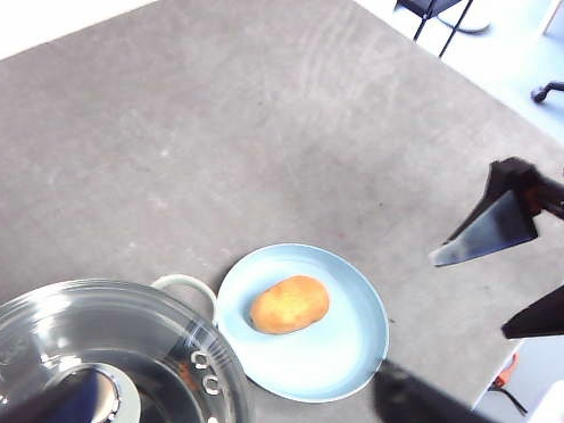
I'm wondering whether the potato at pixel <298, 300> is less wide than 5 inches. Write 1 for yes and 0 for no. 1
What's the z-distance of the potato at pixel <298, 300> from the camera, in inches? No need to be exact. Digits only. 22
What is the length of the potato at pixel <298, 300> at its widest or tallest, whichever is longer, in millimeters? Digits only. 89
